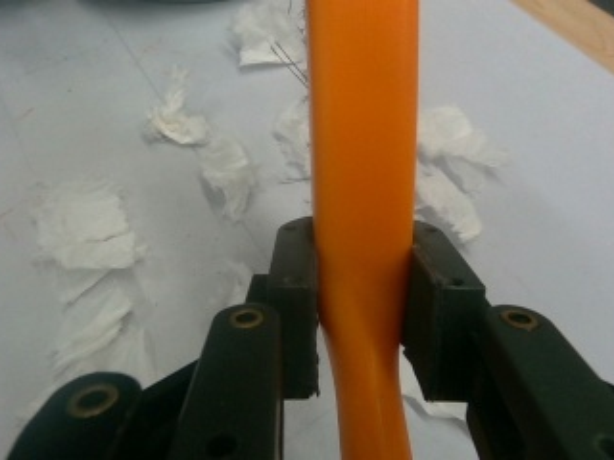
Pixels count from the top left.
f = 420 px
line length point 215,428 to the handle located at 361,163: 54 mm
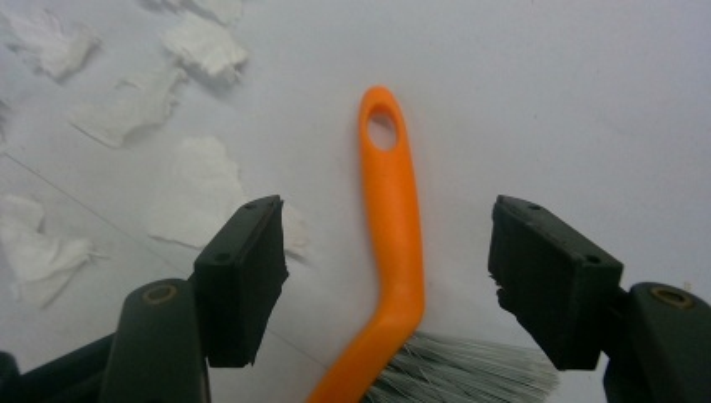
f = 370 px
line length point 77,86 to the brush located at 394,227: 190 mm
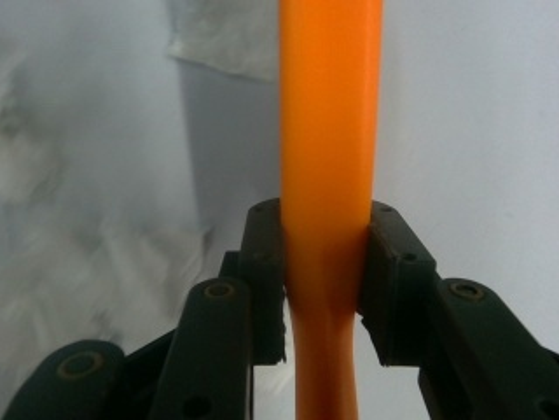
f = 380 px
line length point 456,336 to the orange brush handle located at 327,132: 47 mm
